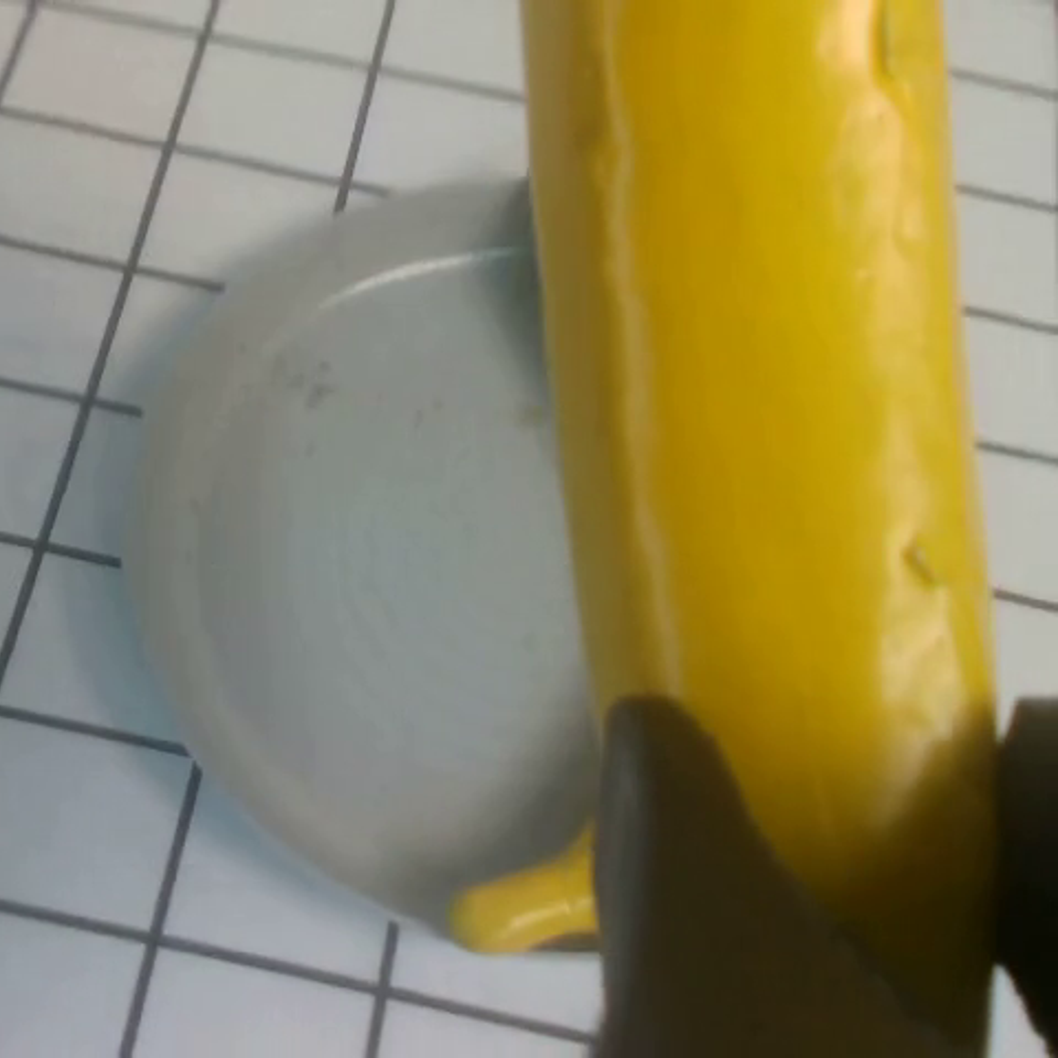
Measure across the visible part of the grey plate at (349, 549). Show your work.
Physical span ≈ 16.3 cm
Edges: (310, 235), (393, 911)
Apparent span = √((393 − 310)² + (911 − 235)²) = 681 px
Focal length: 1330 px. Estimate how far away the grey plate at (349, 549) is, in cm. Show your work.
Depth = focal length × physical span ÷ apparent span = 1330 × 16.3 ÷ 681 = 31.8 cm
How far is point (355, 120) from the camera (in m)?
0.371
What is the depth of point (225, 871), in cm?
28.9
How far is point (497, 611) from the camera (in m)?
0.313
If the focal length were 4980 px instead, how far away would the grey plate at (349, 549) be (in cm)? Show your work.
Depth = focal length × physical span ÷ apparent span = 4980 × 16.3 ÷ 681 = 119.2 cm
